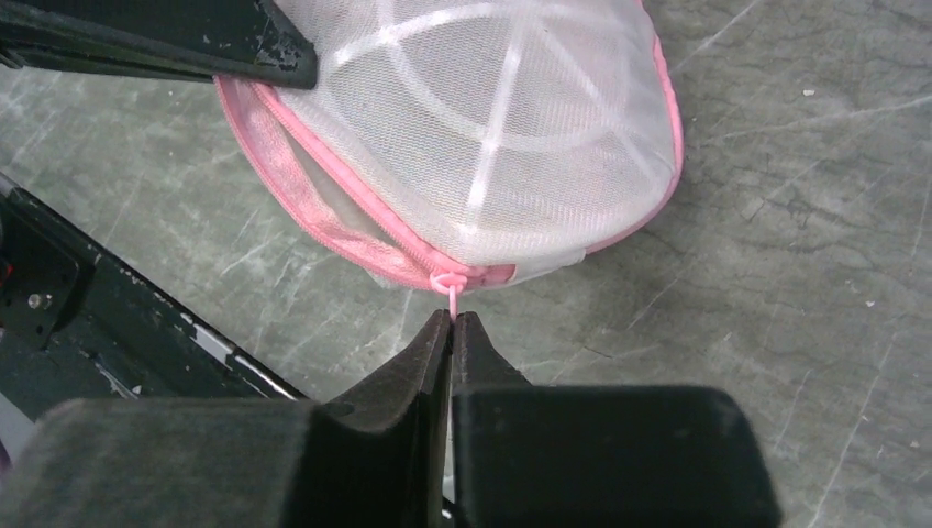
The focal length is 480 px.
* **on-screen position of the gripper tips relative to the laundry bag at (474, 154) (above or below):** below
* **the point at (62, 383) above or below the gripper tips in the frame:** below
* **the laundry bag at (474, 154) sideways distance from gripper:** right 0.5cm
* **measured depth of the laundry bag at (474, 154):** 14.2cm
